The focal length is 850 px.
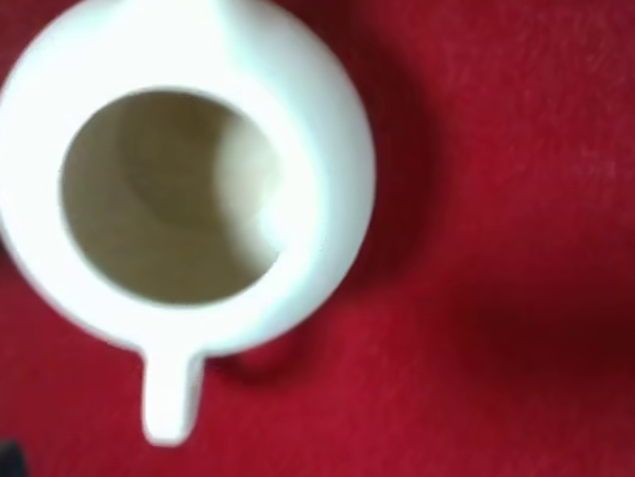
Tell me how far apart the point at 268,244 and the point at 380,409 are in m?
0.07

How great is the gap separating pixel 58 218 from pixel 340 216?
6.0 cm

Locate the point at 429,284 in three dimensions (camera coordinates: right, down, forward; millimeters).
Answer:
(33, 14, 252)

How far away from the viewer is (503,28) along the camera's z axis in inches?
9.16

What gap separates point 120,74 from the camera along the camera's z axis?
0.17 meters

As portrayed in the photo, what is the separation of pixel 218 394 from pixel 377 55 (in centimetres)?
11.1

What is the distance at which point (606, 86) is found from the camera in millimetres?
239

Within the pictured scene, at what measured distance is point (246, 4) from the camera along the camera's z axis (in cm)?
17.5

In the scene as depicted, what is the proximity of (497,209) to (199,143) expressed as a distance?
8.7cm

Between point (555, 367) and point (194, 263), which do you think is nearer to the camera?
point (194, 263)

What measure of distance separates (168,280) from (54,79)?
0.05 meters

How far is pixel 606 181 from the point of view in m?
0.25

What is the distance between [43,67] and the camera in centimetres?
17.6

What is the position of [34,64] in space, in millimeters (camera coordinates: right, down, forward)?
(-58, -36, 179)

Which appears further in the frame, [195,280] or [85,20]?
[195,280]

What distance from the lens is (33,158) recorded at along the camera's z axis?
17.6cm

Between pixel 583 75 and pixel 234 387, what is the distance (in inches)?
5.33

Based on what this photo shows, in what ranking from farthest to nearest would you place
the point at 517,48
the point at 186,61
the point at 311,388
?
the point at 311,388
the point at 517,48
the point at 186,61

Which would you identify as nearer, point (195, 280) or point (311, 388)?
point (195, 280)

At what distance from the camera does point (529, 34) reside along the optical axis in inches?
9.19

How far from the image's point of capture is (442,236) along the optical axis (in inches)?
9.77

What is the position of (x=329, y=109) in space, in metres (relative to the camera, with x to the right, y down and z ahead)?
(0.003, -0.027, 0.183)

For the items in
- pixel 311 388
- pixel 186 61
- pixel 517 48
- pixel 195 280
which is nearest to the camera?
pixel 186 61
